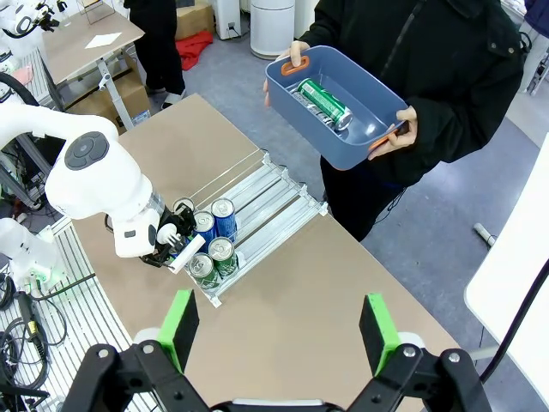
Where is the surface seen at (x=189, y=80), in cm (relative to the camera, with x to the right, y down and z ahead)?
(-72.0, -114.0, 239.0)

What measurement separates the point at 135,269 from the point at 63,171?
17.27 inches

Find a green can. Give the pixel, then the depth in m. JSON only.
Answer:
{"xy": [326, 101], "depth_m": 0.638}

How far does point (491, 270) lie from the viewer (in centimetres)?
73.5

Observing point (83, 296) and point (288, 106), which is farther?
point (83, 296)

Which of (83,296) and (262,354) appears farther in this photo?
(83,296)

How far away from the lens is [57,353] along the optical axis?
72.3cm

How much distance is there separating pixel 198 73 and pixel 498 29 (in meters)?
2.448

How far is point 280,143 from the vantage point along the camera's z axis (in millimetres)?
2104

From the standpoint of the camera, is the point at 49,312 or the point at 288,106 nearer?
the point at 288,106

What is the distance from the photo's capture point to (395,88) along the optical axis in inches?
25.17

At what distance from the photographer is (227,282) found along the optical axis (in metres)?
0.716

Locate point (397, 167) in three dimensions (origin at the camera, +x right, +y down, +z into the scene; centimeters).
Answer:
(32.2, -12.0, 75.1)

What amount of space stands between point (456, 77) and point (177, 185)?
773 millimetres

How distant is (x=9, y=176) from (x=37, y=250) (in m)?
1.215

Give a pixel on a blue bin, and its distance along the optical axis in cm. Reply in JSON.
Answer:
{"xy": [377, 104], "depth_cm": 63.6}

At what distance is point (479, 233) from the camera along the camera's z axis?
69.40 inches

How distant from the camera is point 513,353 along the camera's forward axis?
24.19 inches

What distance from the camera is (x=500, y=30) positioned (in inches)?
16.23
